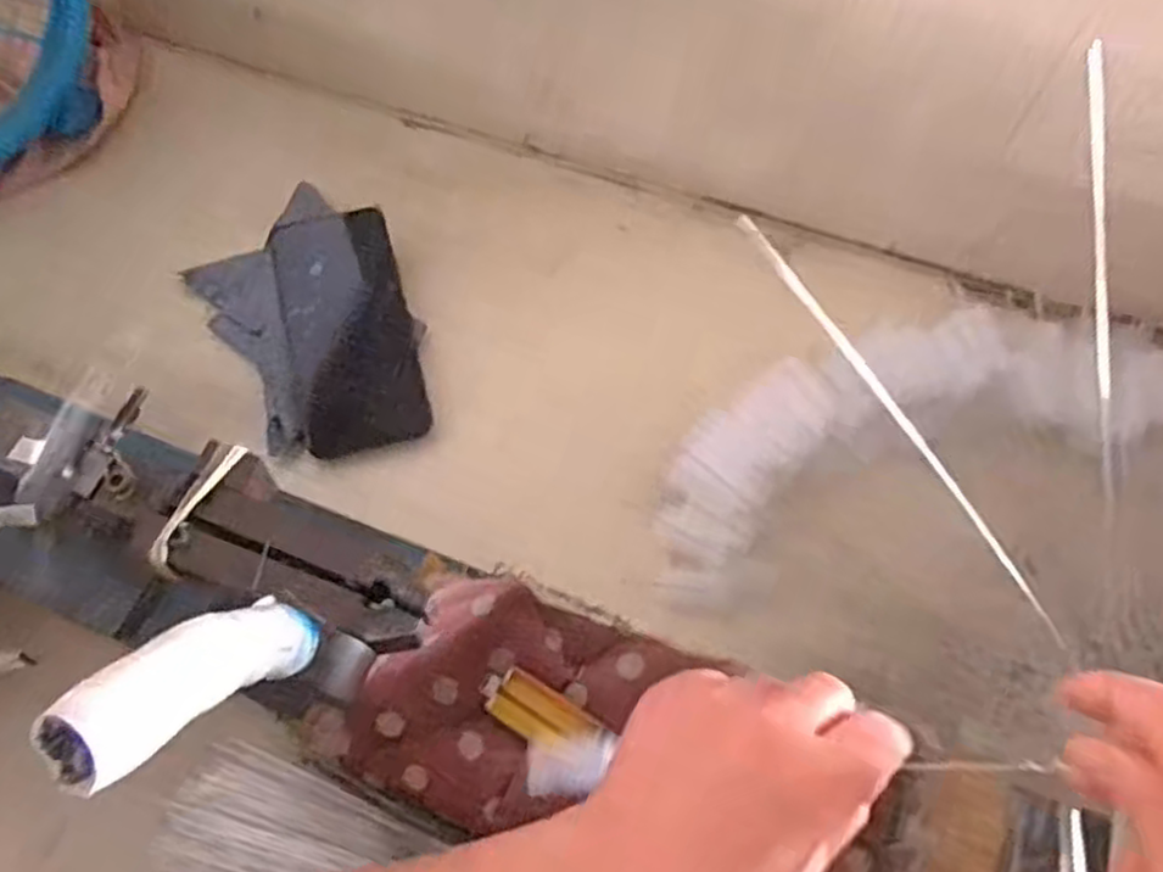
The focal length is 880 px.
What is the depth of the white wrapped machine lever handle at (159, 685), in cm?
26.2
